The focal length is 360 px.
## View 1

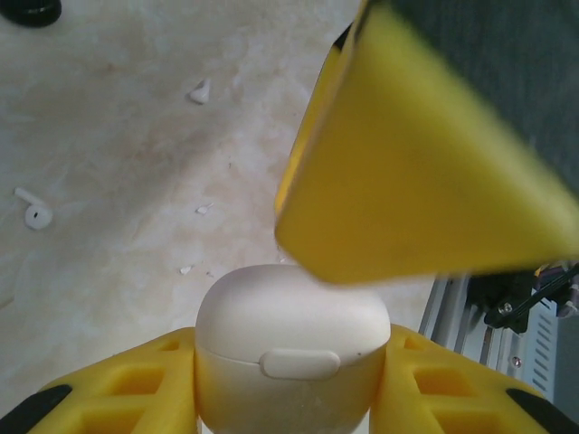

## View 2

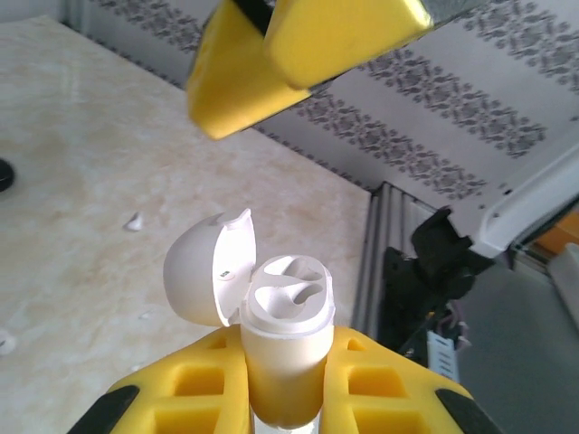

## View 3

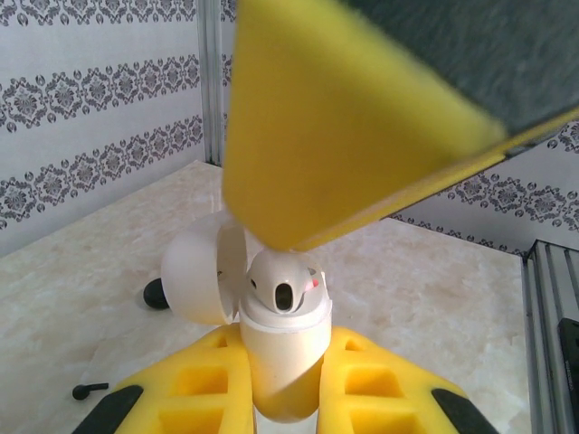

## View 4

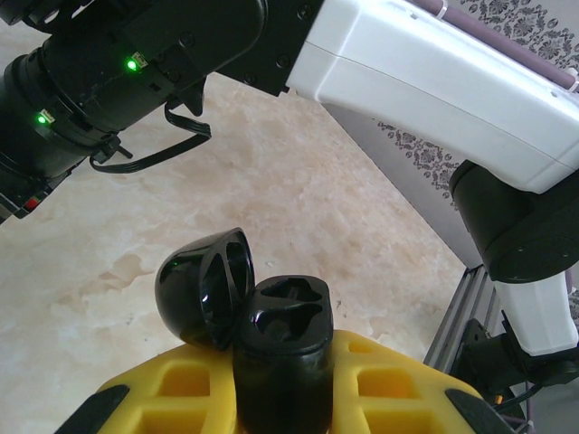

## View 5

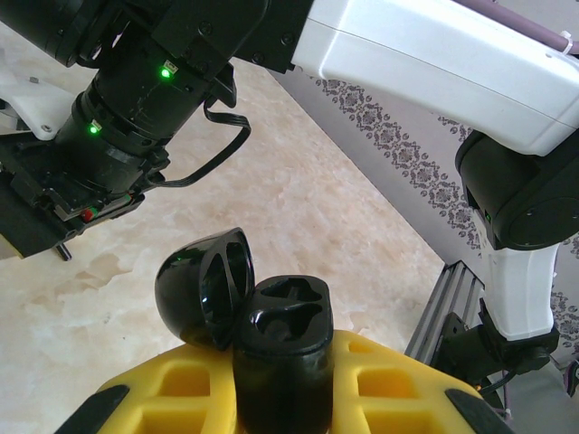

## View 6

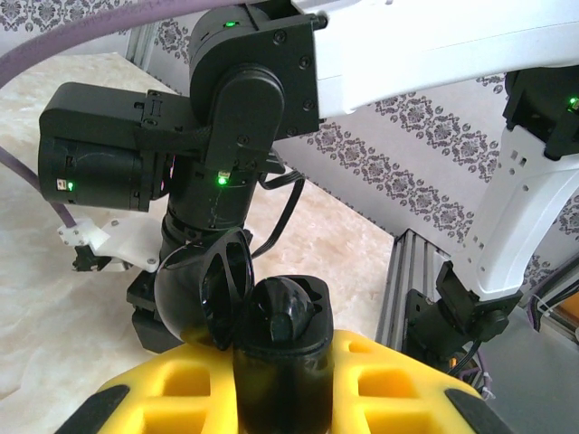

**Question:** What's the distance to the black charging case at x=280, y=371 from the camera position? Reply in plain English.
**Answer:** The distance from the camera to the black charging case at x=280, y=371 is 6.3 cm.

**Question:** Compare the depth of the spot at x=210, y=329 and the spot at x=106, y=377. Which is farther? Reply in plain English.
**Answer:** In terms of distance to the camera, between the spot at x=210, y=329 and the spot at x=106, y=377 the larger belongs to the spot at x=106, y=377.

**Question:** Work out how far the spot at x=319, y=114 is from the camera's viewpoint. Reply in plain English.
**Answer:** The spot at x=319, y=114 sits 19.6 cm from the camera.

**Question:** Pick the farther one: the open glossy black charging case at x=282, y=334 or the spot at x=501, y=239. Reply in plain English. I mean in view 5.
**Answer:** When the open glossy black charging case at x=282, y=334 and the spot at x=501, y=239 are compared by camera distance, the farther is the spot at x=501, y=239.

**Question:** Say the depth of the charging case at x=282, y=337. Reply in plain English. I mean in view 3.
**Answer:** The z-distance from the camera to the charging case at x=282, y=337 is 7.0 cm.

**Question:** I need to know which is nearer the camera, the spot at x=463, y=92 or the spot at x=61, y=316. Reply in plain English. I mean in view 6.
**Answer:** Between the spot at x=463, y=92 and the spot at x=61, y=316, the one that comes first in depth is the spot at x=61, y=316.

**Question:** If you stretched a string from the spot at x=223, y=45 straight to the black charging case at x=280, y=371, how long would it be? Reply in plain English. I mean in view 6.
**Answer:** The 3D distance between the spot at x=223, y=45 and the black charging case at x=280, y=371 comes to 14.9 cm.

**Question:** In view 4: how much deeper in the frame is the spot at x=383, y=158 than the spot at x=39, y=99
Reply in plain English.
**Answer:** The spot at x=383, y=158 is farther from the camera than the spot at x=39, y=99 by 64.7 cm.

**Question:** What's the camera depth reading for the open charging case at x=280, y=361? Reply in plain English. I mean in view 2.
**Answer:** The open charging case at x=280, y=361 sits 7.1 cm from the camera.

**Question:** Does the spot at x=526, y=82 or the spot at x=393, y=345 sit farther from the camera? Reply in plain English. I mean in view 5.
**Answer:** Between the spot at x=526, y=82 and the spot at x=393, y=345, the object deeper in the scene is the spot at x=393, y=345.

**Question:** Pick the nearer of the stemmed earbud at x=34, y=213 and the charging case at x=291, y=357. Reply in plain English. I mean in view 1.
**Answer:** Depth-wise, of the stemmed earbud at x=34, y=213 and the charging case at x=291, y=357, the nearer is the charging case.

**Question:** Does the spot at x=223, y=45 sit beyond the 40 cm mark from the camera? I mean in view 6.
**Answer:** no

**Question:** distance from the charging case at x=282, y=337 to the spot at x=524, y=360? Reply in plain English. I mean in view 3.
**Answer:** In the real scene, the charging case at x=282, y=337 and the spot at x=524, y=360 are separated by 48.2 cm, point to point.

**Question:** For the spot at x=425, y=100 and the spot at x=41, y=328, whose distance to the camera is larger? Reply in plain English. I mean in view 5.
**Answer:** From the camera's viewpoint, the farther of the spot at x=425, y=100 and the spot at x=41, y=328 is the spot at x=41, y=328.

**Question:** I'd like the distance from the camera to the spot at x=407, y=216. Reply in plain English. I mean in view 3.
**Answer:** The range from the camera to the spot at x=407, y=216 is 75.3 cm.

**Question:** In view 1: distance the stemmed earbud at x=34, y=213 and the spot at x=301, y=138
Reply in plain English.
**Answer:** As the crow flies, the stemmed earbud at x=34, y=213 to the spot at x=301, y=138 is 21.0 cm.

